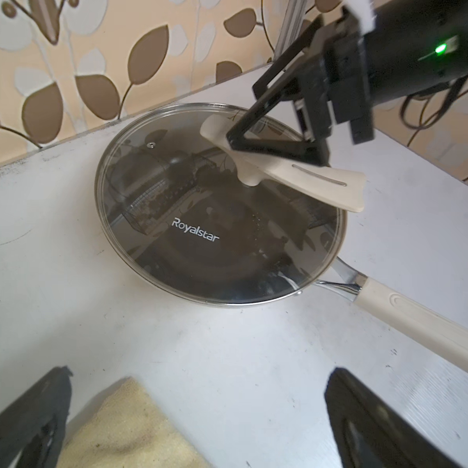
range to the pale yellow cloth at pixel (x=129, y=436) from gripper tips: 22 centimetres
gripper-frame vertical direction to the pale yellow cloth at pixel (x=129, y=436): down
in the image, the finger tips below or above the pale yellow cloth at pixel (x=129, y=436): above
